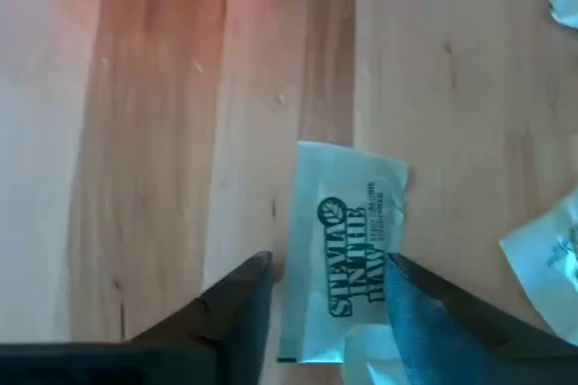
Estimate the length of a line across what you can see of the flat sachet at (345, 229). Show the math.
True size ~ 6.3 cm
Edge pixels: (331, 363), (354, 149)
Apparent size = sqrt((354 - 331)**2 + (363 - 149)**2) = 215 px
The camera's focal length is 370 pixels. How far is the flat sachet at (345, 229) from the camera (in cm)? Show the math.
Distance = focal length * true size / apparent size = 370 * 6.3 / 215 = 10.8 cm
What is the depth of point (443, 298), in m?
0.076
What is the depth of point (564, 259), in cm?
10.5
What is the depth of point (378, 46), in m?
0.117
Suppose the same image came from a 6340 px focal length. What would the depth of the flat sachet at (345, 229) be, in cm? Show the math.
Distance = focal length * true size / apparent size = 6340 * 6.3 / 215 = 185.8 cm
